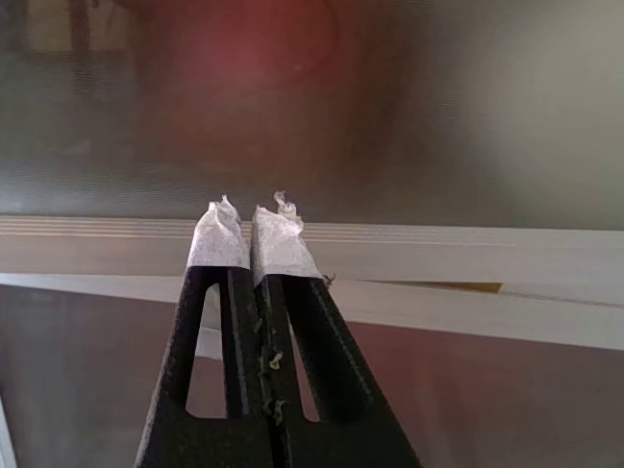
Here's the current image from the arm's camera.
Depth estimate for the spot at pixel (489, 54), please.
Estimated at 0.307 m.
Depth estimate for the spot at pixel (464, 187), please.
Estimated at 0.349 m.
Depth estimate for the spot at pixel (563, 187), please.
Estimated at 0.355 m.
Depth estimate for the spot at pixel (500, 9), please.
Estimated at 0.293 m.
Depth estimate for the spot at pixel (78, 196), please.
Estimated at 0.332 m.
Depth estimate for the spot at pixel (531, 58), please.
Estimated at 0.310 m.
